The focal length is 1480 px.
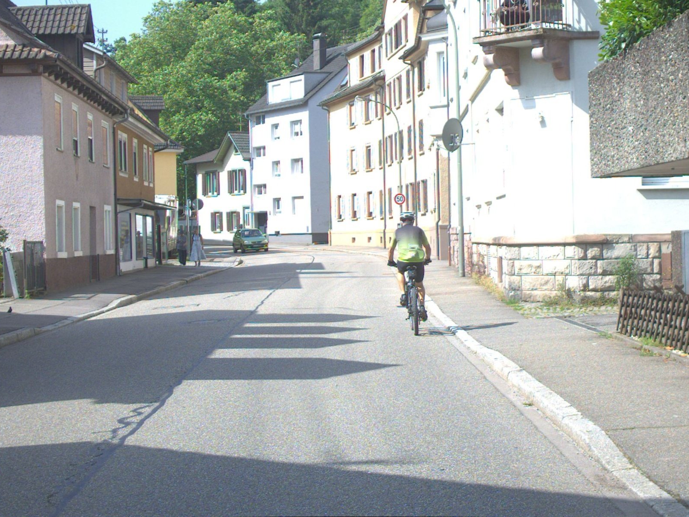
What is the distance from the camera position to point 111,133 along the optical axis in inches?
1758

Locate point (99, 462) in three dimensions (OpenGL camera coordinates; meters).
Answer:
(-1.63, -1.35, -9.85)

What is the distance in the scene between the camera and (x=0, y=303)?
30622mm

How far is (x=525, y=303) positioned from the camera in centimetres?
2684

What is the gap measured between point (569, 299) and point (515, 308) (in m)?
0.97

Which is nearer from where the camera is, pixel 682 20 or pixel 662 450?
pixel 662 450

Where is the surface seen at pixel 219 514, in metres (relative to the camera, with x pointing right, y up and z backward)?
(-0.68, -1.38, -8.03)

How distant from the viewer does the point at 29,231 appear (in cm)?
3569

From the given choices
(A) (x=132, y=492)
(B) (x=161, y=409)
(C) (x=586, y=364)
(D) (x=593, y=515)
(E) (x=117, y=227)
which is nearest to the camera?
(D) (x=593, y=515)

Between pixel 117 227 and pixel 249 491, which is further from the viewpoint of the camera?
pixel 117 227

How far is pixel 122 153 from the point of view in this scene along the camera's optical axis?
47105 mm

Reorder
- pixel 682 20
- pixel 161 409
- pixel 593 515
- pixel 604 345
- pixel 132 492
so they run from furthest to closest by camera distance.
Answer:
pixel 604 345 > pixel 682 20 > pixel 161 409 > pixel 132 492 > pixel 593 515

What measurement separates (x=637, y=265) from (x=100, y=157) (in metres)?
20.7

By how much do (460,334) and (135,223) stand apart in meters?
29.4

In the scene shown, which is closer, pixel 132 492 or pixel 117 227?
pixel 132 492

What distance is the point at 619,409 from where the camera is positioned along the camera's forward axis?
11601 mm

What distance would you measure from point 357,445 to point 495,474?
154cm

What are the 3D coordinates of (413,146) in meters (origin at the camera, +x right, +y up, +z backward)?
(3.65, 5.93, -78.41)

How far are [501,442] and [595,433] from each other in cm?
69

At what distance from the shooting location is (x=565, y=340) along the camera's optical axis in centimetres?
1846

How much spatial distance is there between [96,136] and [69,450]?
31.7 meters

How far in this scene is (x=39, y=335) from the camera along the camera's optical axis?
23708mm

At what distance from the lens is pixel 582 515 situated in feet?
26.2
